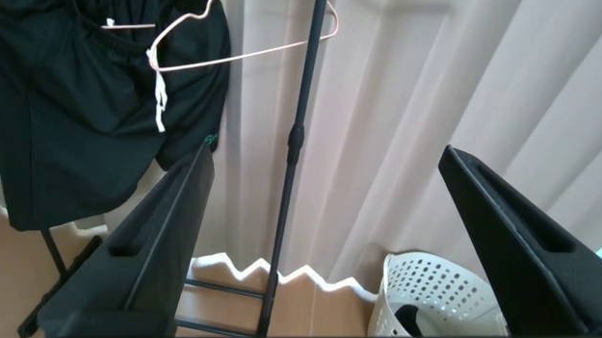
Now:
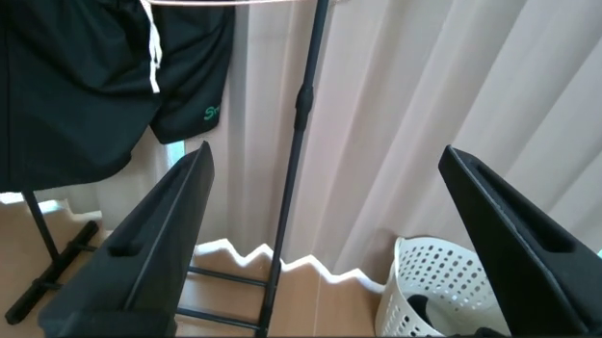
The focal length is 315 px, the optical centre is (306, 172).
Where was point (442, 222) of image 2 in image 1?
[430, 238]
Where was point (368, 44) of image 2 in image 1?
[357, 78]
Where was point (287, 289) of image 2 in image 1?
[284, 300]
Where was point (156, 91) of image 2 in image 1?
[162, 130]
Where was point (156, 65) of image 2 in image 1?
[162, 107]
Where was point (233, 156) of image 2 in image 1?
[232, 177]
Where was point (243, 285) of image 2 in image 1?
[241, 297]
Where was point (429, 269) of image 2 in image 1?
[418, 281]
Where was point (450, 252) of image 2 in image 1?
[438, 266]
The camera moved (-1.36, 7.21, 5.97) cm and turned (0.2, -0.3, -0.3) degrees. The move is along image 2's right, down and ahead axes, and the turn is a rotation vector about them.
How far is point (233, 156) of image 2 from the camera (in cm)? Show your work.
Same point in image 1: (232, 177)
Lens distortion: small
With the camera's turn undone = (232, 177) rotated by (-0.2, 0.3, 0.3) degrees = (234, 178)
Parallax in y = 178 - 156 = 22 px
Pixels from centre = 178 - 172 = 6 px
Depth = (focal length * move down - pixels from centre * move ahead) / parallax = (315 * 7.21 - 6 * 5.97) / 22 = (2271.15 - 35.82) / 22 = 2235.33 / 22 = 101.6 cm
